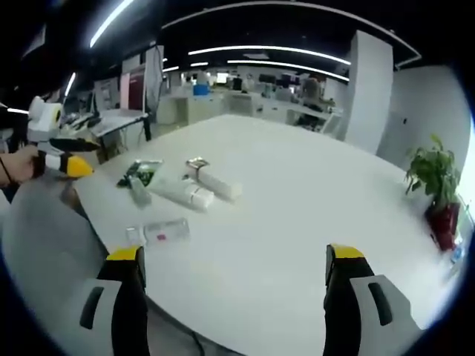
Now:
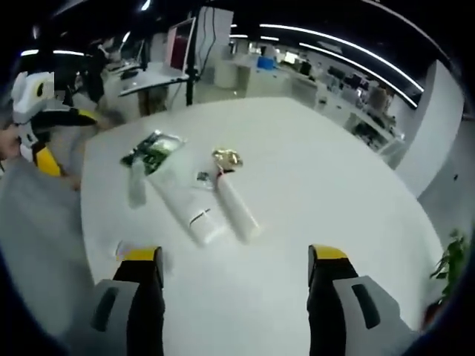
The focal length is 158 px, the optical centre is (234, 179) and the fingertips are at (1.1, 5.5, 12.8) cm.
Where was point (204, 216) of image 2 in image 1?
[196, 195]
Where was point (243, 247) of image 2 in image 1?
[232, 206]
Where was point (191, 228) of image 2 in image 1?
[193, 202]
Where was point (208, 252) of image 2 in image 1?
[209, 214]
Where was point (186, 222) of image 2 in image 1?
[187, 201]
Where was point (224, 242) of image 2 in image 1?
[217, 205]
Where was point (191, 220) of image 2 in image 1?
[190, 197]
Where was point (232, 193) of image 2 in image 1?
[211, 176]
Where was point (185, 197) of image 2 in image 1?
[179, 189]
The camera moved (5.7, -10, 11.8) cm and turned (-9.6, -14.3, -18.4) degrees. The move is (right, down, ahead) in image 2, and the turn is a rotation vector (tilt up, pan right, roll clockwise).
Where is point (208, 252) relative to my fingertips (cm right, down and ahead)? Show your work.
Match in image 1: (209, 214)
Lens distortion: too large to triangulate
Depth by eye ~ 21.9 cm
Right of the camera ~ -4.0 cm
Down from the camera ~ 11.2 cm
Offset = (right, down, depth) - fingertips = (-4.0, 11.2, 21.9) - (1.1, 5.5, 12.8) = (-5.1, 5.7, 9.1) cm
If I closed now, would that point be between the fingertips? no
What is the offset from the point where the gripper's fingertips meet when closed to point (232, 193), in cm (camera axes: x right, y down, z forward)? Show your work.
Match in image 1: (211, 176)
Lens distortion: small
Corrected for the turn = (211, 176) rotated by (9.6, 14.3, 18.4) degrees = (256, 149)
Shift in y = 149 - 193 = -44 px
Pixels from centre = 149 - 179 = -30 px
Depth = (focal length * move down - pixels from centre * move ahead) / shift = (158 * (-10) - (-30) * 11.8) / (-44) = (-1580 - (-354)) / (-44) = -1226 / (-44) = 27.9 cm
Right of the camera = (x - centre x) * depth / focal length = (232 - 234) * 27.9 / 158 = -0.4 cm
Down from the camera = (y - centre y) * depth / focal length = (193 - 179) * 27.9 / 158 = 2.5 cm
Offset = (right, down, depth) - fingertips = (-0.4, 2.5, 27.9) - (1.1, 5.5, 12.8) = (-1.5, -3.0, 15.1) cm
If I closed now, would that point be between the fingertips? no
